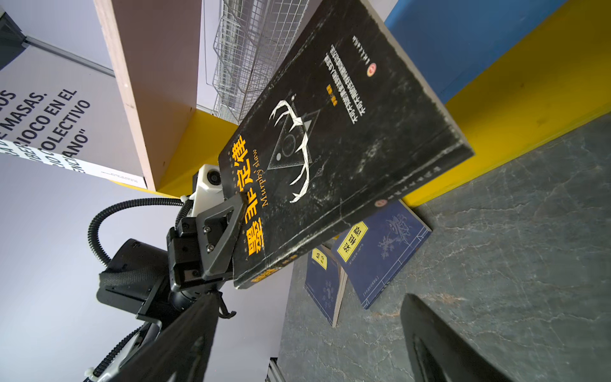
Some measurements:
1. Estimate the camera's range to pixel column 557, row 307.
189 mm
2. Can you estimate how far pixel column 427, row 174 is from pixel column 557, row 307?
221 mm
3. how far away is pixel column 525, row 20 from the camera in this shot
142 mm
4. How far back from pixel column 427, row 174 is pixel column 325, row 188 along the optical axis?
43 mm
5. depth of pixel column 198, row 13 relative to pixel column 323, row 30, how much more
159 mm
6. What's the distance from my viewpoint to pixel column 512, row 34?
149 mm
